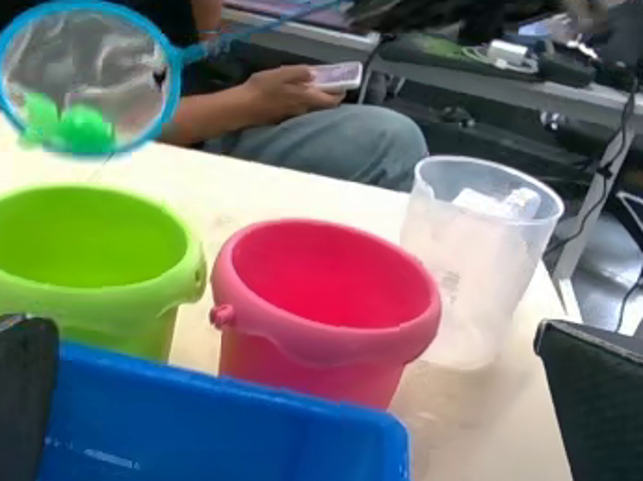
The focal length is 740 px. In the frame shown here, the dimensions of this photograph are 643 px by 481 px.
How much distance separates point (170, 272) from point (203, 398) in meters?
0.066

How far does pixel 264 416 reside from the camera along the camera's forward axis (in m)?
0.280

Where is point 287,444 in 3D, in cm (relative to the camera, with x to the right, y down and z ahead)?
(-1.4, 8.1, 28.4)

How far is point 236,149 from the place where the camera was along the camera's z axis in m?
1.012

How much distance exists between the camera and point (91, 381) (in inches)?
11.22

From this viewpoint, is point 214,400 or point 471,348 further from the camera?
point 471,348

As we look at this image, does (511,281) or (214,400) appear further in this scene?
(511,281)

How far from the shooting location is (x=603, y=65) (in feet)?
3.822

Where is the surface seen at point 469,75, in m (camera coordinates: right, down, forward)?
(0.216, -0.244, 1.118)

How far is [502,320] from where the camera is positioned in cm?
46.3

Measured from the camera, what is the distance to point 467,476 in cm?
39.1

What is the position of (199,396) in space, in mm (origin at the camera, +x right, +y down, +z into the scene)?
(-48, 61, 280)

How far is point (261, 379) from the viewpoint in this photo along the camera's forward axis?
32.8cm

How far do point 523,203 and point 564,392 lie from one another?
13.91 inches

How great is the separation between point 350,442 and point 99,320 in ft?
0.379

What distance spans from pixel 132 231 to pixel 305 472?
156mm

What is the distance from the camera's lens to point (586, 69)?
3.661 ft

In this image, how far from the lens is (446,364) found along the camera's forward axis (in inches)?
18.64

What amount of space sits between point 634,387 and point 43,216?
1.078ft
